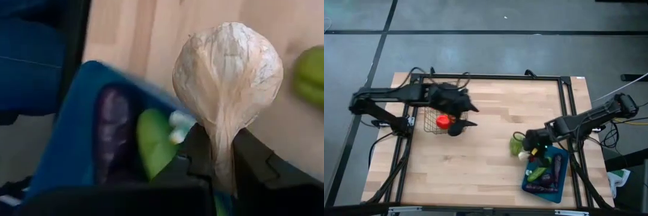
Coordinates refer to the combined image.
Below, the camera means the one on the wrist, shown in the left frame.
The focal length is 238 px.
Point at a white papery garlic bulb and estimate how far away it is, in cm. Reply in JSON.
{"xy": [227, 72], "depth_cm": 9.6}
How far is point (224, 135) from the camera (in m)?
0.094
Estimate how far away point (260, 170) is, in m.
0.066
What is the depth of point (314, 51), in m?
0.185
